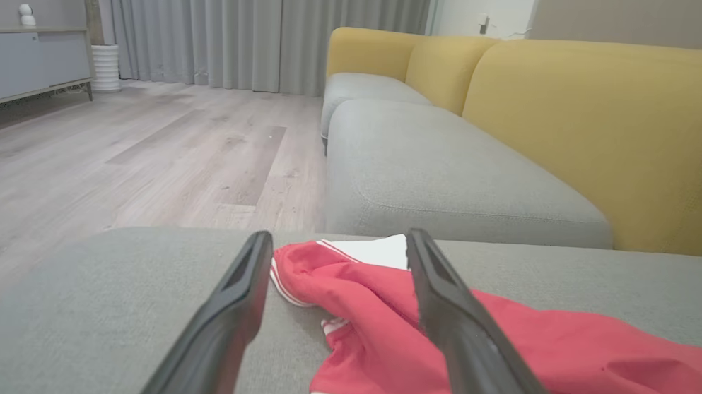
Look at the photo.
[request] quick check: the spot at pixel (172, 116) or the red shirt at pixel (587, 361) closer to cam?
[reply] the red shirt at pixel (587, 361)
[request] Is the gap between the camera and the spot at pixel (241, 188) smaller than 60 centimetres? (Y/N)
[reply] N
[request] i need the depth for the spot at pixel (76, 311)
No need to be exact. Say it as you would aloud.
[reply] twenty-nine centimetres
[request] Estimate the camera's range to the spot at pixel (514, 6). No need to be exact. Say it as you would aloud.
[reply] one hundred eighty-nine centimetres
[request] Measure how far the red shirt at pixel (587, 361) and the spot at pixel (241, 188) are from each other. No need to be exact. Say it as you would aloud.
[reply] one hundred thirty-five centimetres
[request] Is the spot at pixel (126, 257) or is the spot at pixel (289, 166) the farther one from the camera?
[reply] the spot at pixel (289, 166)
